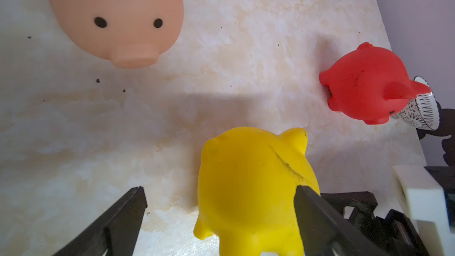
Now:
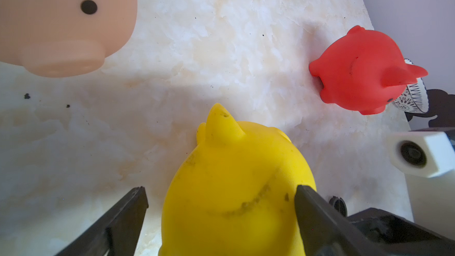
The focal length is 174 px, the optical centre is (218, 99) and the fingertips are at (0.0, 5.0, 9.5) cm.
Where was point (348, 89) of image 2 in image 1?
[353, 99]
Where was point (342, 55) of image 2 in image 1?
[349, 68]
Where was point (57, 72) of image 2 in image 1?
[127, 65]
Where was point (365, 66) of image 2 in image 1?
[370, 79]
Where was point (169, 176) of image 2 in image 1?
[193, 154]
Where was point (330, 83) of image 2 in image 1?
[338, 92]
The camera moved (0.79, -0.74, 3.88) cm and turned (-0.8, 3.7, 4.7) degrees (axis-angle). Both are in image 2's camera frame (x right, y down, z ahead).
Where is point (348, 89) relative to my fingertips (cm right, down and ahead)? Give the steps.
Same point in image 1: (353, 99)
Lens distortion: small
With the camera's turn undone = (353, 99) rotated by (0.8, -3.7, -4.7) degrees = (335, 87)
Disparity in x = 335 - 348 = -13 px
Pixels from centre = 335 - 218 = 117 px
Depth = (focal length · move right - pixels from centre · move ahead) / disparity = (174 · 0.79 - 117 · 3.88) / (-13) = (137.46 - 453.96) / (-13) = -316.5 / (-13) = 24.3 cm
Right of the camera ≈ 18.3 cm
Down from the camera ≈ -1.3 cm
Offset = (right, down, depth) - fingertips = (18.3, -1.3, 24.3) - (0.0, 5.0, 9.5) = (18.3, -6.3, 14.8) cm
Between the fingers? no
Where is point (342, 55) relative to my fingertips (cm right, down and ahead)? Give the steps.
Same point in image 1: (349, 68)
Lens distortion: small
With the camera's turn undone = (349, 68) rotated by (0.8, -3.7, -4.7) degrees = (330, 57)
Disparity in x = 330 - 342 = -12 px
Pixels from centre = 330 - 218 = 112 px
Depth = (focal length · move right - pixels from centre · move ahead) / disparity = (174 · 0.79 - 112 · 3.88) / (-12) = (137.46 - 434.56) / (-12) = -297.1 / (-12) = 24.8 cm
Right of the camera ≈ 17.7 cm
Down from the camera ≈ -5.8 cm
Offset = (right, down, depth) - fingertips = (17.7, -5.8, 24.8) - (0.0, 5.0, 9.5) = (17.7, -10.8, 15.3) cm
Between the fingers? no
